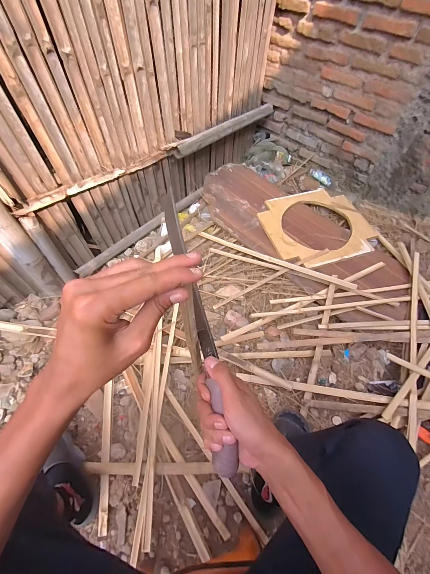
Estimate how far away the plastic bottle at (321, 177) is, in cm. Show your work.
Edge pixels: (310, 169), (331, 185)
True size ≈ 15.2 cm
Apparent size = √((331 - 310)² + (185 - 169)²) = 26 px
Focal length ≈ 270 px
Depth = focal length × true size / apparent size = 270 × 15.2 / 26 = 157.8 cm
